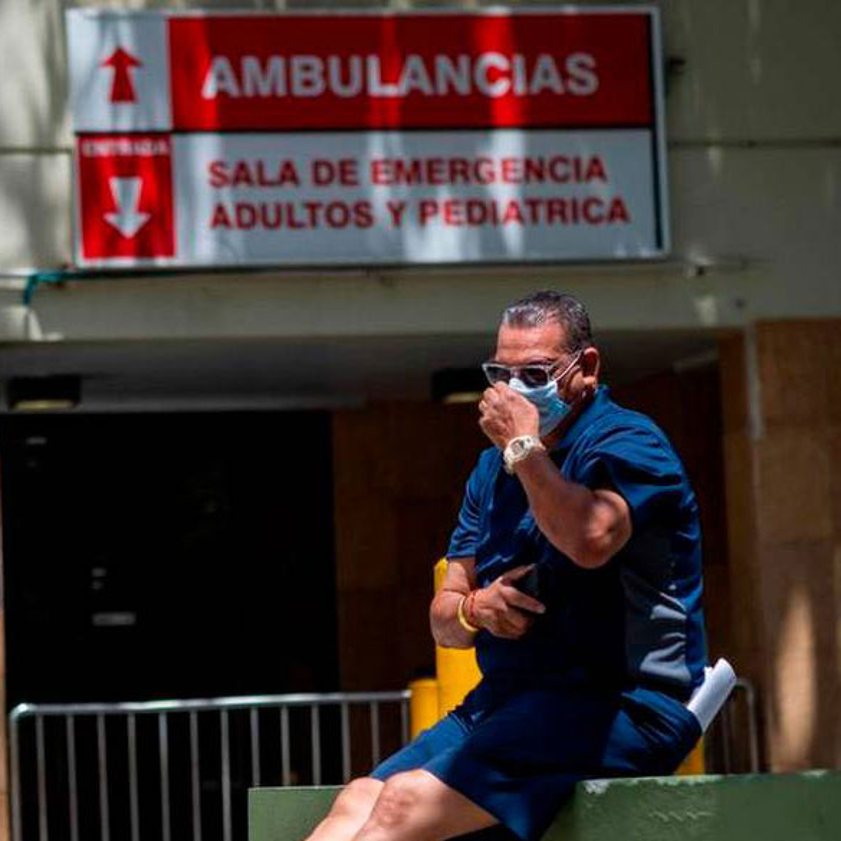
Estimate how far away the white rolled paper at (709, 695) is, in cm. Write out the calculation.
Opposite edges: (730, 663), (694, 718)
Real size ≈ 14.3 cm
Apparent size = √((730 - 694)² + (718 - 663)²) = 66 px
Focal length ≈ 3110 px
Distance = focal length × real size / apparent size = 3110 × 14.3 / 66 = 673.8 cm
